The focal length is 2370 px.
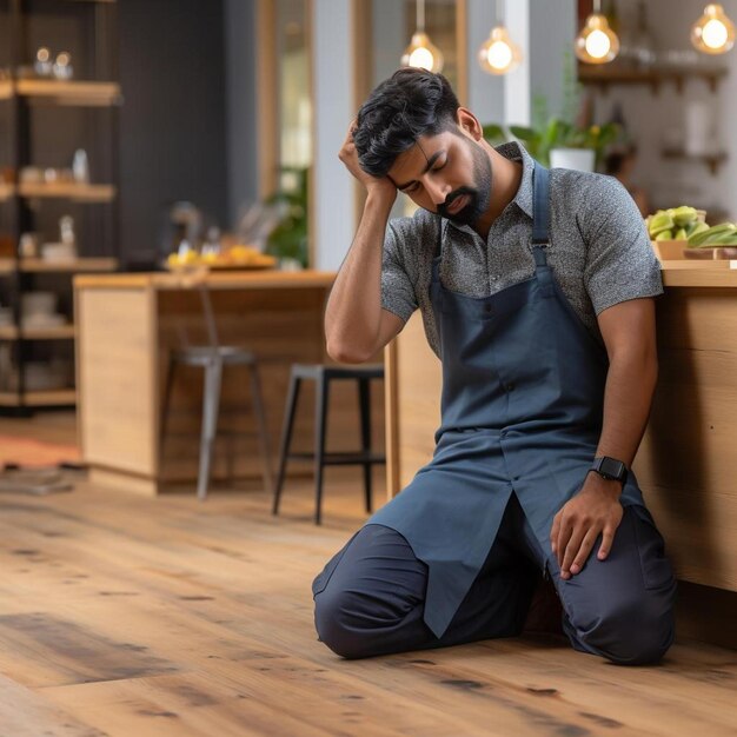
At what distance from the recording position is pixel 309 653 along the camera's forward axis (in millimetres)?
4404

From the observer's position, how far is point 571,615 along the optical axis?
4.22m

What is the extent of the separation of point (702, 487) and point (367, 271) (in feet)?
2.43

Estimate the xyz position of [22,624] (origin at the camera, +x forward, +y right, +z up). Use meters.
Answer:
(4.92, -0.72, -0.53)

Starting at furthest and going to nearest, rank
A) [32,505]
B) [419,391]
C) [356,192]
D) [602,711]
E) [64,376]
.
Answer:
[64,376]
[356,192]
[32,505]
[419,391]
[602,711]

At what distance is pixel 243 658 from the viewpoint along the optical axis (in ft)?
14.3

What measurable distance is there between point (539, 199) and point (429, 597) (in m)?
0.76

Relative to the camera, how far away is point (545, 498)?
14.2ft

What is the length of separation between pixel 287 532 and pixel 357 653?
2592 mm

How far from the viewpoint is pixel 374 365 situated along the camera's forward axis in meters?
7.76

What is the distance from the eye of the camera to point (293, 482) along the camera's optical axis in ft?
28.7

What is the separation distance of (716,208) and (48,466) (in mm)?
3585

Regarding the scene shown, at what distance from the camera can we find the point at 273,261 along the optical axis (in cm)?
897

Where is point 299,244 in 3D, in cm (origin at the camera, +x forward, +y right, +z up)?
(1326, -39, 69)

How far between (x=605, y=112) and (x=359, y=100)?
1.43 meters

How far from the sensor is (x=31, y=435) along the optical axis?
38.4ft

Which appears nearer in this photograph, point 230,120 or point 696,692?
point 696,692

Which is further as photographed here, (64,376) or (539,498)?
(64,376)

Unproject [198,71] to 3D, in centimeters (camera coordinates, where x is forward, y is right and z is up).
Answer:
(1561, -112, 196)

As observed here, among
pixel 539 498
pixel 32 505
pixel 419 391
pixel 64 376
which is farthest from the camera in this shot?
pixel 64 376

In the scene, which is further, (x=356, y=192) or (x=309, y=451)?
(x=356, y=192)

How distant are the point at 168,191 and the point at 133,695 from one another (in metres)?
11.8

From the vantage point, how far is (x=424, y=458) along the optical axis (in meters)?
5.47
